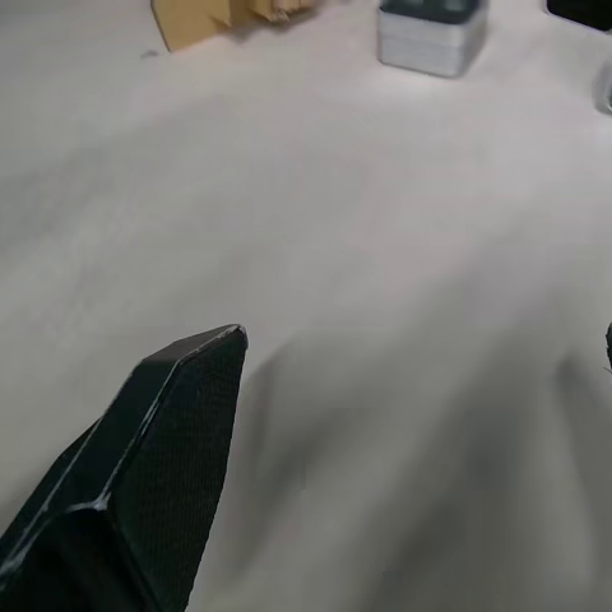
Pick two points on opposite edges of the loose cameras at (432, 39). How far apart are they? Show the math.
Real size ≈ 5.1 cm
Edge pixels: (378, 39), (483, 39)
Apparent size = 483 - 378 = 105 px
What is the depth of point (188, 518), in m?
0.07
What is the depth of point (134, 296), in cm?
14.8
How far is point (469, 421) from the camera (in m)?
0.12
